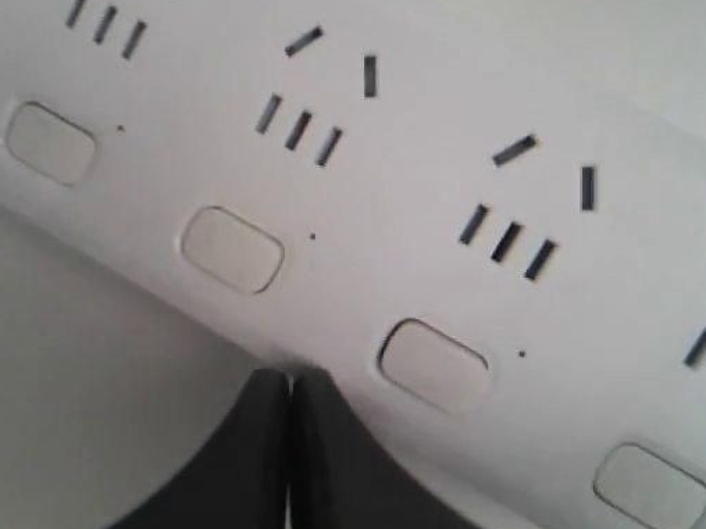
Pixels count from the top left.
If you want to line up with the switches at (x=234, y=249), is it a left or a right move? That's left.
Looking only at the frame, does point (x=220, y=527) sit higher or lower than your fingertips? Point (x=220, y=527) is lower in the frame.
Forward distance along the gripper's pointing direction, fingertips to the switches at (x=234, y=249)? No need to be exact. 0.02 m along the approach axis.
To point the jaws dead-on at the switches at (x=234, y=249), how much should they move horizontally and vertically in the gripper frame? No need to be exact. Move 0.01 m to the left and 0.03 m up.
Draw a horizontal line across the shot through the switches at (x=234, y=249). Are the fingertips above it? No.
